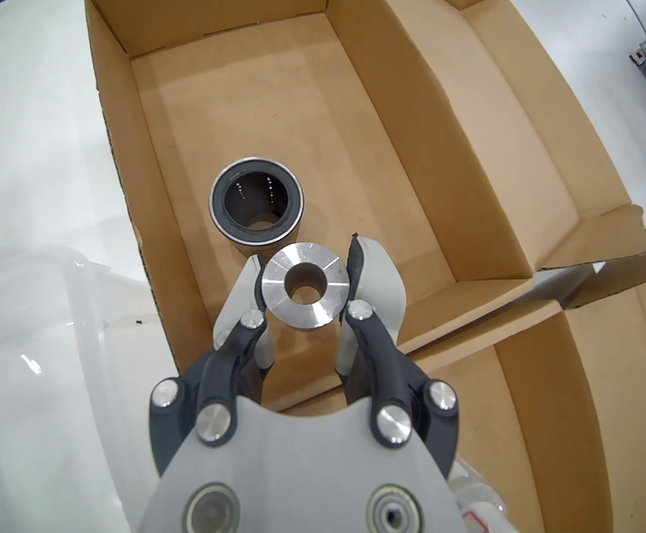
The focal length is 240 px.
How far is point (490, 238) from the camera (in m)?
0.161
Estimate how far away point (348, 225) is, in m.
0.204
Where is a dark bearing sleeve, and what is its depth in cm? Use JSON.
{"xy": [215, 206], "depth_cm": 12.8}
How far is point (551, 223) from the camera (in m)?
0.177
